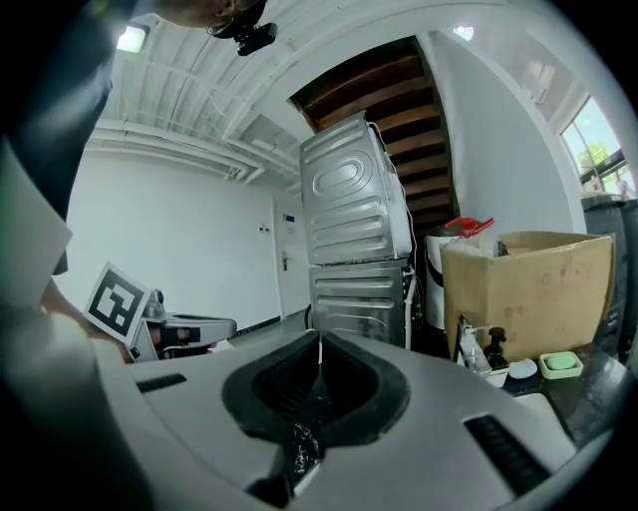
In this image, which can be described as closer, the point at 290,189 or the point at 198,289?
the point at 198,289

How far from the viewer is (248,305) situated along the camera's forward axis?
6.502ft

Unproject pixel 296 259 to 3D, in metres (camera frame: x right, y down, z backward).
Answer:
(-0.454, 0.085, -2.798)

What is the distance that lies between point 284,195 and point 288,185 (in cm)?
25.1

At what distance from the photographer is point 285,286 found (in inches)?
99.78

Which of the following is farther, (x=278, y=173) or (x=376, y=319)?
(x=278, y=173)

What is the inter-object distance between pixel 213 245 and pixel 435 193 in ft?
9.62

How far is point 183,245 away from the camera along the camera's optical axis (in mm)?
1410

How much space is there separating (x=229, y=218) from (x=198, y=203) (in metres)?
0.46

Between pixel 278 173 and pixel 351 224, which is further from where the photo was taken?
pixel 278 173

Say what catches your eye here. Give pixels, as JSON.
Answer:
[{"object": "small dispenser", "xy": [496, 349]}]

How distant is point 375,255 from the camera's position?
0.65m

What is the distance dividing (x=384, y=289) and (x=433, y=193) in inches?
70.98

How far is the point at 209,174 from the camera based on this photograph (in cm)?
167.2

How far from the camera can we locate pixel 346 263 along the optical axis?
739mm

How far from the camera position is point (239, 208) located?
2.02 meters

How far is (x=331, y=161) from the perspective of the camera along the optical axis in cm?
76.2

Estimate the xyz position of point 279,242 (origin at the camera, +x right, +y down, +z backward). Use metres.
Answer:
(-0.710, -0.232, -2.546)
